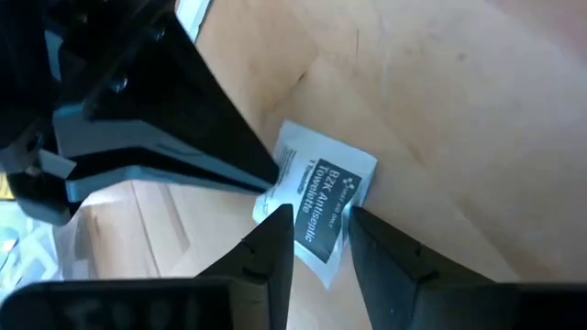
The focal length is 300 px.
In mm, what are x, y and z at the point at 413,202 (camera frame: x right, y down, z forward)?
(33, 10, 84)

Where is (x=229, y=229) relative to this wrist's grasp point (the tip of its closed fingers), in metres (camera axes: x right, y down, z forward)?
(-0.040, 0.009, 0.026)

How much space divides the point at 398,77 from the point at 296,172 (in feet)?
0.155

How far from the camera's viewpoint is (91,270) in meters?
0.254

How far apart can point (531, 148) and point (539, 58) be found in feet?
0.066

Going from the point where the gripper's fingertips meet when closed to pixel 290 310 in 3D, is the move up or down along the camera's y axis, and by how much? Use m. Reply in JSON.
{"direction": "down", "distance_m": 0.035}

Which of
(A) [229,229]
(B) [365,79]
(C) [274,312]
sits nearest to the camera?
(C) [274,312]

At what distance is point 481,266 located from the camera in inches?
2.87

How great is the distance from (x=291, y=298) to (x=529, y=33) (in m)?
0.107

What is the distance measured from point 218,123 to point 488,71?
0.263ft

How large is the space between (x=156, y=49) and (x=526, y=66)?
100 millimetres

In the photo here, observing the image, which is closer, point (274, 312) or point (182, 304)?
point (182, 304)

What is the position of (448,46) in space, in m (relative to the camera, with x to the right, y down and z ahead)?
(0.040, -0.032, 0.078)

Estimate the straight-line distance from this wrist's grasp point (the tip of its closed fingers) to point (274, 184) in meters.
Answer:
0.024

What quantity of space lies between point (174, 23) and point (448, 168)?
3.69 inches

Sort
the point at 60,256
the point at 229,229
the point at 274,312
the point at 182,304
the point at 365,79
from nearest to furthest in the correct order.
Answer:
the point at 182,304 → the point at 274,312 → the point at 365,79 → the point at 229,229 → the point at 60,256

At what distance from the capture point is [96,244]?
9.62 inches

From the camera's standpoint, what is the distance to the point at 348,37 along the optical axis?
9.7 cm

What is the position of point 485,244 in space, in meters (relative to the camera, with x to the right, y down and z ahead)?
(0.047, 0.019, 0.073)

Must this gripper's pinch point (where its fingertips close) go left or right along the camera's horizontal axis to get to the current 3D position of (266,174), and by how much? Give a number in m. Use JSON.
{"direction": "left", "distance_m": 0.021}

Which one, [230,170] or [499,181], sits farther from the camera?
[230,170]

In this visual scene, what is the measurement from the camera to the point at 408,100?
8.5 centimetres

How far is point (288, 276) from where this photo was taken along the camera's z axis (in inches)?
3.56

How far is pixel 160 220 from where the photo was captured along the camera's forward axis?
177 mm

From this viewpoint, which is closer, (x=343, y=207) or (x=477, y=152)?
(x=477, y=152)

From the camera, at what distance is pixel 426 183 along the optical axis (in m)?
0.081

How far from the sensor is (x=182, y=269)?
161 millimetres
